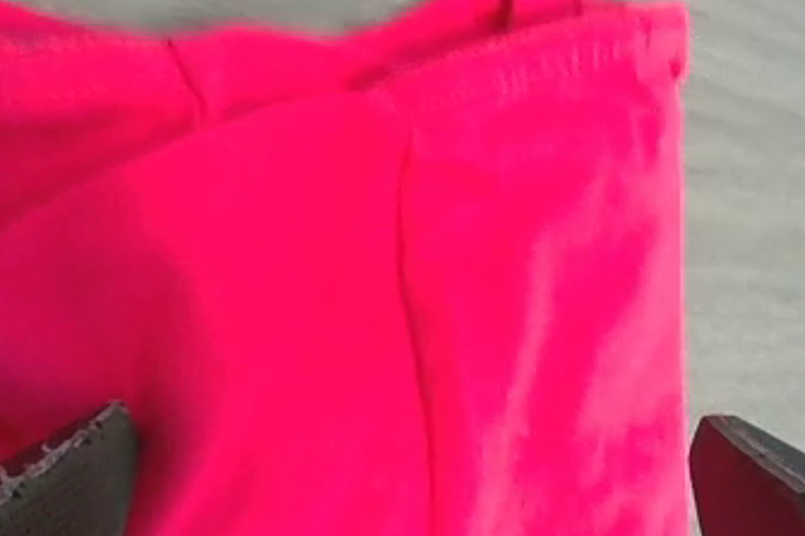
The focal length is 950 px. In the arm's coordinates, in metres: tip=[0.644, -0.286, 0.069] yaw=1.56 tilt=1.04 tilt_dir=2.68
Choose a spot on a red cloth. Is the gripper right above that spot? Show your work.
Red cloth: at (368, 268)
Going straight down, the gripper lands at: (344, 414)
Offset right in the picture: about 0.006 m
Offset up in the picture: about 0.026 m
Picture right, in the arm's axes = (cos(yaw), sin(yaw)) = (cos(1.56), sin(1.56)) = (0.011, 1.000)
Picture up, in the arm's axes = (-sin(yaw), cos(yaw)) = (-1.000, 0.011)
Move = offset right * picture right + offset up * picture up = 0.006 * (0.011, 1.000) + 0.026 * (-1.000, 0.011) = (-0.026, 0.006) m
Goal = tip + move = (0.644, -0.286) + (-0.026, 0.006) = (0.618, -0.280) m
Length of the move = sqrt((-0.026)^2 + 0.006^2) = 0.027 m
Lined up (within 0.02 m)? 0.027 >= 0.02, so no
